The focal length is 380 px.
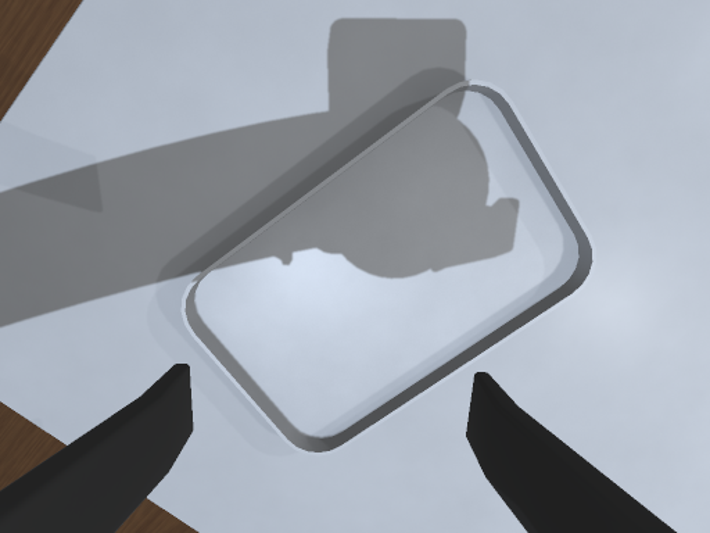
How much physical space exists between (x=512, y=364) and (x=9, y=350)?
32.5 centimetres

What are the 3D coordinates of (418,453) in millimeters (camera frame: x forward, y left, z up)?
(269, -44, -130)

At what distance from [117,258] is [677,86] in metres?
0.346

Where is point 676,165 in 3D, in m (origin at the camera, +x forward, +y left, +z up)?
(0.232, -0.193, 0.060)

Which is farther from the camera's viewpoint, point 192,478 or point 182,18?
point 192,478

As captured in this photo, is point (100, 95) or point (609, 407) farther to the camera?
point (609, 407)

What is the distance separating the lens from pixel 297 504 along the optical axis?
0.275 m

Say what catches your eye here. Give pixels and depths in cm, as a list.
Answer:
- tray (394, 272): 23.8 cm

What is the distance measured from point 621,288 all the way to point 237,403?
26.2cm

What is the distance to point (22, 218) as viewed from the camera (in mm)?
228

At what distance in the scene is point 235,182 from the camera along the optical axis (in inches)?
8.93

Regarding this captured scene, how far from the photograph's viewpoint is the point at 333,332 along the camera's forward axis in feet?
0.804

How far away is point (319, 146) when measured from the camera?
22.4cm

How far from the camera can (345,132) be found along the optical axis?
222 millimetres

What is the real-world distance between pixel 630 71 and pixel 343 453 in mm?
296

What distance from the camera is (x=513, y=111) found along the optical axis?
20.7cm

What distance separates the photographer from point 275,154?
22.4 cm

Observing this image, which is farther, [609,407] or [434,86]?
[609,407]
